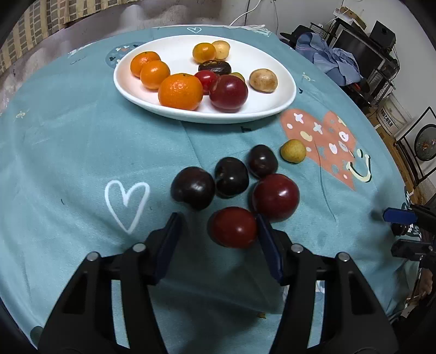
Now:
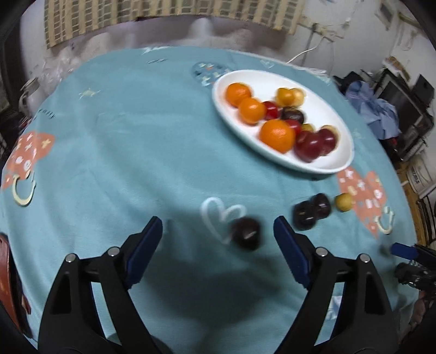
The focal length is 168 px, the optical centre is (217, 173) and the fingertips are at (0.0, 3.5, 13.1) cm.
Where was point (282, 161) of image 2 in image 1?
[190, 118]
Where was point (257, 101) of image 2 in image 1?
[157, 62]
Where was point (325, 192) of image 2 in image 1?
[264, 143]
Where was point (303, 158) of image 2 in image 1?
[223, 108]
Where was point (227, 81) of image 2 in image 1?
[134, 55]
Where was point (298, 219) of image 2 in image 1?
[217, 183]
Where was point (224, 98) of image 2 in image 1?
[129, 72]
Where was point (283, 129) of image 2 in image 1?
[181, 81]
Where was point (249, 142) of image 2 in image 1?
[148, 107]
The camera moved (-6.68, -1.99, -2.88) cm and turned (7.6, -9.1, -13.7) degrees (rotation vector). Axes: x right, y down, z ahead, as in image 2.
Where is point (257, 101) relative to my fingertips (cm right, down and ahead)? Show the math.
Match in image 1: (157, 62)
Lens distortion: too large to triangulate
Depth ≈ 21.0 cm
Right of the camera ≈ 5.4 cm
Down from the camera ≈ -9.9 cm
Offset = (right, down, depth) − fingertips = (5.4, -9.9, 21.0) − (0.0, 3.5, 13.1) = (5.4, -13.4, 7.9) cm
Would closing now pinch that exact spot? no
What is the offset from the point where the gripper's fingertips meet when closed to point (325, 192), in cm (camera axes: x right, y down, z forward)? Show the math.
Match in image 1: (264, 143)
Lens distortion: too large to triangulate
Depth ≈ 19.4 cm
Right of the camera ≈ 14.7 cm
Down from the camera ≈ 2.6 cm
Offset = (right, down, depth) − fingertips = (14.7, 2.6, 19.4) − (0.0, 3.5, 13.1) = (14.7, -0.9, 6.3) cm
Would closing now pinch that exact spot? no
